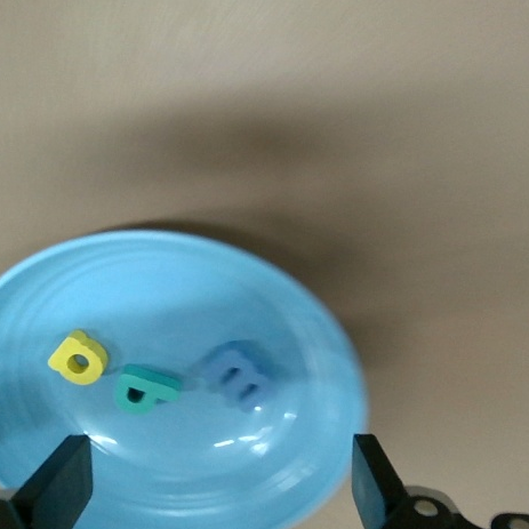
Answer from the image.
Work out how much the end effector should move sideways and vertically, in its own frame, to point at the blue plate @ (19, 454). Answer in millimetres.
Left: 115 mm; down: 40 mm
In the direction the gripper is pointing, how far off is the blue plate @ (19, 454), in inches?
2.8 in
